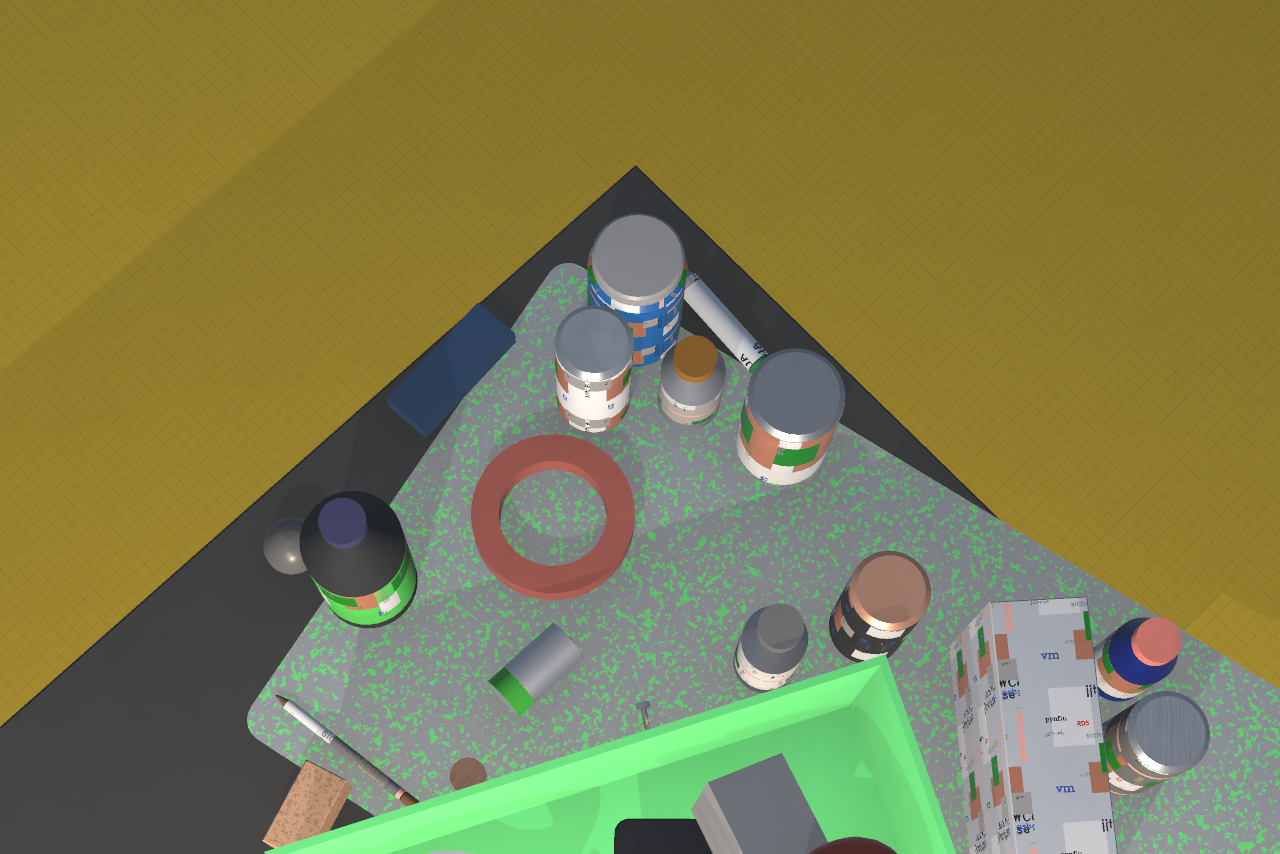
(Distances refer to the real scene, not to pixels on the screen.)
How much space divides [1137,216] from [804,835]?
1.275 meters

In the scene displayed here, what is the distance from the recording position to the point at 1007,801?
1.351 meters

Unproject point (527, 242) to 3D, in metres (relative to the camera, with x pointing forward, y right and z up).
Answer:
(2.441, -0.127, 0.208)

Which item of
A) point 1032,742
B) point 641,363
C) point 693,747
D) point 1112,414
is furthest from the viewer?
point 1112,414

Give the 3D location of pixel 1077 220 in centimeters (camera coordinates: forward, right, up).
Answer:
(246.4, 49.7, 23.5)

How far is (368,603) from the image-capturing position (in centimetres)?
144.3

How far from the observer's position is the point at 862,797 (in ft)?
4.908

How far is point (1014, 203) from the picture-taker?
246.8 cm

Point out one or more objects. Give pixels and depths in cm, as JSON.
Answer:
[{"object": "battery", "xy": [536, 669], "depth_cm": 148.5}, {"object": "box", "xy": [308, 806], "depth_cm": 144.7}]

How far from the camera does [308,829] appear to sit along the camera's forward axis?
56.81 inches

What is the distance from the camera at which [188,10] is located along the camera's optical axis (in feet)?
8.235

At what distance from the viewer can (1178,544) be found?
2.362m

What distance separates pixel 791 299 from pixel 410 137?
0.472 metres

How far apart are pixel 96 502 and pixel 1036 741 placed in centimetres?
130.4

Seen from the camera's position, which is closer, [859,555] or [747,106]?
[859,555]

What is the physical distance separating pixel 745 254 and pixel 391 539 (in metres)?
1.113

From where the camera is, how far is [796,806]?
1398 mm

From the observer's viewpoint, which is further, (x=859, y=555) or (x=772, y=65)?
(x=772, y=65)
